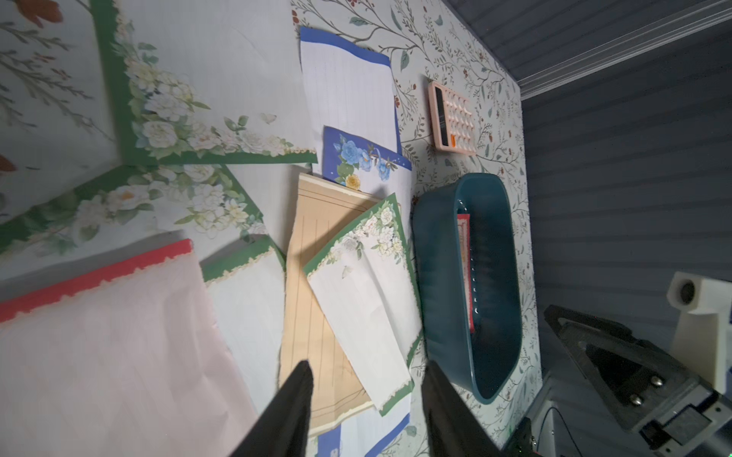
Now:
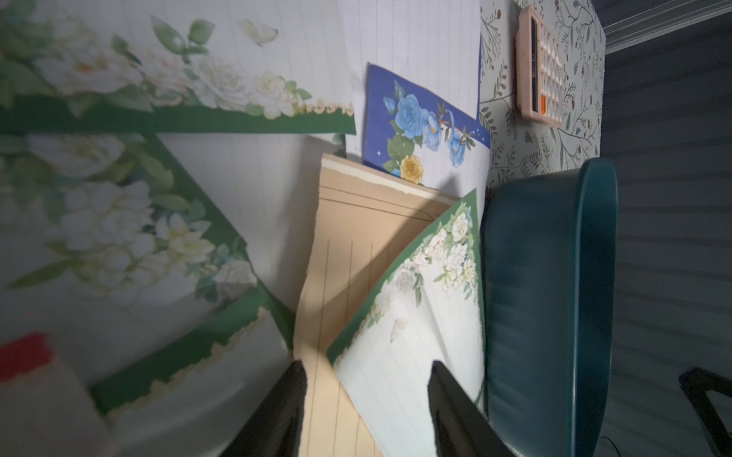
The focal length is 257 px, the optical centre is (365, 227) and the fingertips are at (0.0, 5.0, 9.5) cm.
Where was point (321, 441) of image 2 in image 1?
[302, 324]
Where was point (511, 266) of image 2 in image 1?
[431, 244]
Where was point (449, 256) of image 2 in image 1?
[380, 234]
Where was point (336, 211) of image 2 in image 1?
[307, 202]
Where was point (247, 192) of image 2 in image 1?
[263, 191]
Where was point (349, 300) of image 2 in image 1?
[316, 249]
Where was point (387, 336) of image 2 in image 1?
[339, 274]
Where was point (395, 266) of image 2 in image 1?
[342, 233]
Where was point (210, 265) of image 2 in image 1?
[246, 224]
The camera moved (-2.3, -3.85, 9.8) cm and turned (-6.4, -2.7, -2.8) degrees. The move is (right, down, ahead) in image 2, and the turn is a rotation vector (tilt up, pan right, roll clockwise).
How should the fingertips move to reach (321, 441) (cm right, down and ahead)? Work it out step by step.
Same point in image 1: (302, 324)
Lens distortion: small
With the camera's turn undone = (302, 324) rotated by (6.4, 2.7, 2.8) degrees = (313, 289)
Shift in y = 289 - 441 = -152 px
Pixels from centre = 289 - 227 = 62 px
Depth = (focal length · move down - pixels from centre · move ahead) / shift = (257 · (-3.85) - 62 · 9.8) / (-152) = (-989.45 - 607.6) / (-152) = -1597.05 / (-152) = 10.5 cm
Right of the camera ≈ -1.8 cm
Down from the camera ≈ 8.2 cm
From the fingertips = (right, down, depth) - fingertips = (-1.8, 8.2, 10.5) - (0.0, 5.0, 9.5) = (-1.8, 3.2, 1.0) cm
Would closing now pinch that exact spot? no
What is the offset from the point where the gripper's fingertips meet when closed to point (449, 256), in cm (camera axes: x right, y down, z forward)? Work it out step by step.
Same point in image 1: (380, 234)
Lens distortion: small
With the camera's turn undone = (380, 234) rotated by (6.4, 2.7, 2.8) degrees = (393, 206)
Shift in x = 393 - 449 = -56 px
Pixels from centre = 393 - 365 = 28 px
Depth = (focal length · move right - pixels from centre · move ahead) / shift = (257 · (-2.3) - 28 · 9.8) / (-56) = (-591.1 - 274.4) / (-56) = -865.5 / (-56) = 15.5 cm
Right of the camera = (x - centre x) · depth / focal length = (449 - 365) · 15.5 / 257 = 5.1 cm
Down from the camera = (y - centre y) · depth / focal length = (256 - 227) · 15.5 / 257 = 1.7 cm
From the fingertips = (right, down, depth) - fingertips = (5.1, 1.7, 15.5) - (0.0, 5.0, 9.5) = (5.1, -3.3, 6.0) cm
Would closing now pinch that exact spot? no
